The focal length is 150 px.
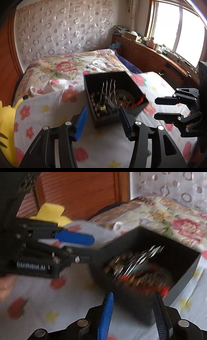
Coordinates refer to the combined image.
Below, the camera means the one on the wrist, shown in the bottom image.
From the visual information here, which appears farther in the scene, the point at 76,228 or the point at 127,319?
the point at 76,228

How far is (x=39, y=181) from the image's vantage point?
70.5cm

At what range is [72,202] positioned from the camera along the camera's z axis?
0.955m

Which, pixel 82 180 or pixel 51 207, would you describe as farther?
pixel 82 180

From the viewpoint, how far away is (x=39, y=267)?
0.117 metres

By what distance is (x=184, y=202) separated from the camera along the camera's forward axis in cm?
164.2

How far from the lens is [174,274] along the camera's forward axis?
22.1 centimetres

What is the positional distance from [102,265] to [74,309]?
8.5 cm

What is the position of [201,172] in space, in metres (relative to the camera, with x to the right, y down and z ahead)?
(1.117, -1.052, 1.245)

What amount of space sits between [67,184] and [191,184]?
4.958 ft

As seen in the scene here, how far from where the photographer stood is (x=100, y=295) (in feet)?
0.732

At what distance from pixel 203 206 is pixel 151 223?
1.162 metres

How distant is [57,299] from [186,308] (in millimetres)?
205

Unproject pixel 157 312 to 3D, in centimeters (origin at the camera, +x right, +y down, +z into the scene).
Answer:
(3.5, 3.8, 8.5)

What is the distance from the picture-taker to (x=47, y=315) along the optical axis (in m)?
0.207

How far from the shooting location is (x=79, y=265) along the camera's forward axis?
0.287 meters

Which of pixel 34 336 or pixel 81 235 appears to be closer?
pixel 34 336
